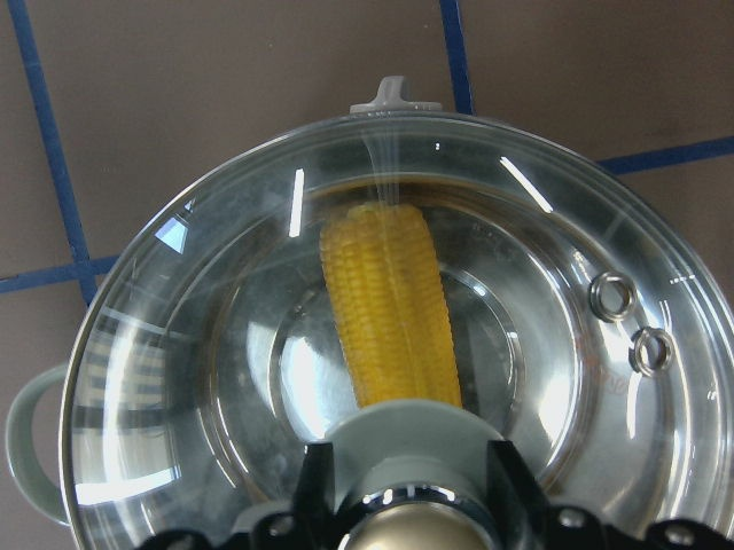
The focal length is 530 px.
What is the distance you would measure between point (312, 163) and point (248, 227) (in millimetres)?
36

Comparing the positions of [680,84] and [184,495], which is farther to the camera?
[680,84]

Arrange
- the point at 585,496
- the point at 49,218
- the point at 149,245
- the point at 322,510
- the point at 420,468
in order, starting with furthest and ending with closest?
the point at 49,218 → the point at 585,496 → the point at 149,245 → the point at 420,468 → the point at 322,510

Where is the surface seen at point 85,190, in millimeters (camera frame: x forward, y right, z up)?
(312, -170, 48)

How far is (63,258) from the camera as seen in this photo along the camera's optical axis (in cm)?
31.8

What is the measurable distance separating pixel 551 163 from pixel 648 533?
11.5 cm

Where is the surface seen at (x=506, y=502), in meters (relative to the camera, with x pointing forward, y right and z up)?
(0.135, 0.034, -0.059)

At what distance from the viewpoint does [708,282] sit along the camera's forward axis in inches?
6.92

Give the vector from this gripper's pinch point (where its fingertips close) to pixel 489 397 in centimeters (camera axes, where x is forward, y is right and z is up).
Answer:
(12.9, 5.2, -0.8)

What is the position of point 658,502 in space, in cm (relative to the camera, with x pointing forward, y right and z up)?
(20.7, 11.2, -9.1)

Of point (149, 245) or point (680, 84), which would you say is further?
point (680, 84)

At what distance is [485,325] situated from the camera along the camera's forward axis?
0.28 meters

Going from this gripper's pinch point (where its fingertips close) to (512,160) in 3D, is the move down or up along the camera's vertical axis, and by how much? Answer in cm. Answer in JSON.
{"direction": "up", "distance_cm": 9.8}

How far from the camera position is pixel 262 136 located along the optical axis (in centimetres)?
30.5

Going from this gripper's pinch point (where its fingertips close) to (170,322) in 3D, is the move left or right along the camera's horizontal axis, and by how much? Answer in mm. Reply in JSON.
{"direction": "left", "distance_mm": 90}

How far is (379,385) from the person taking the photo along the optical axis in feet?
0.77

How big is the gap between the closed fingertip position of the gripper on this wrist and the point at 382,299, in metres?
0.08

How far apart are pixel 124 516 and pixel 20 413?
0.06 metres

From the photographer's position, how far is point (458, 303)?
0.28 metres

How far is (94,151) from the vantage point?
0.31m

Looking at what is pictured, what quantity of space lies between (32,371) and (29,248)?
0.08m

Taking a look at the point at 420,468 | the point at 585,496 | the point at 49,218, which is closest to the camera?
the point at 420,468

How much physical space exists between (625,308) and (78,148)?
302 mm

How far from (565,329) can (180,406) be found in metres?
0.18

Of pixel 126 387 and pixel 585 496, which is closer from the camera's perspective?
pixel 126 387

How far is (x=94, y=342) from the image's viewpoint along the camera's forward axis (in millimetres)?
183

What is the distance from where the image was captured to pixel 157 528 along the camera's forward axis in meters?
0.21
